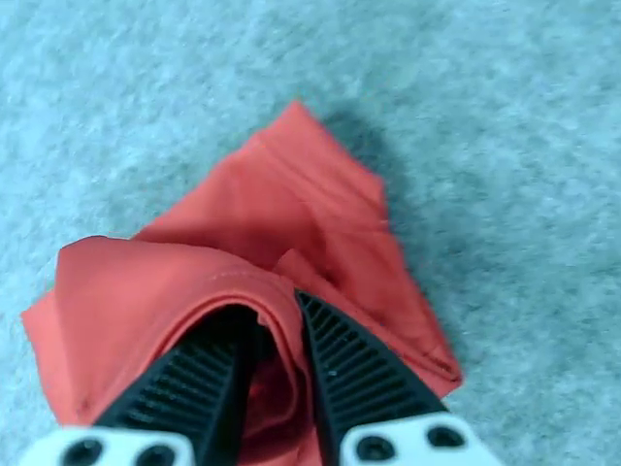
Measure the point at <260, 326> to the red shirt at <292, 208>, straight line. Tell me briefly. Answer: 8.3 centimetres
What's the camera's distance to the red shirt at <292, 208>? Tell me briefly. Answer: Estimated at 19.0 centimetres.
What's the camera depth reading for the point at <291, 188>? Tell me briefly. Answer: That's 19.0 centimetres.
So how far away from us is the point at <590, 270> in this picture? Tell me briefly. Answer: The camera is 18.1 centimetres from the point at <590, 270>.
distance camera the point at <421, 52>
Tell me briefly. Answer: 19.1 centimetres or so.
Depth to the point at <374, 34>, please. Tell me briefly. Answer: Its depth is about 19.4 centimetres.
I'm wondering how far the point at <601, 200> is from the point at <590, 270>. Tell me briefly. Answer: That's roughly 2.9 centimetres.
